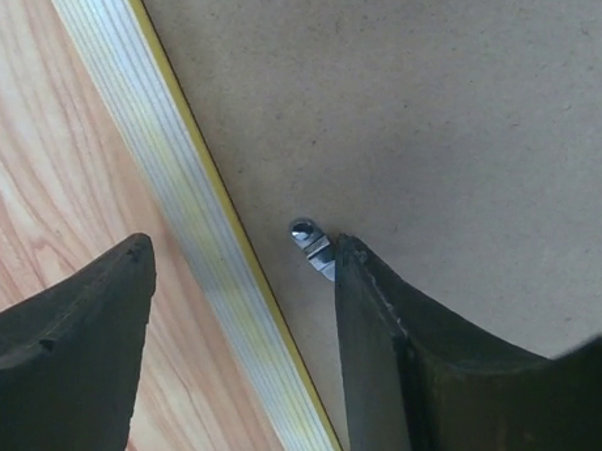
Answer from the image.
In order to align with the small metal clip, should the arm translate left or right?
Right
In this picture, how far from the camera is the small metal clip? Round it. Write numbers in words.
Fifteen centimetres
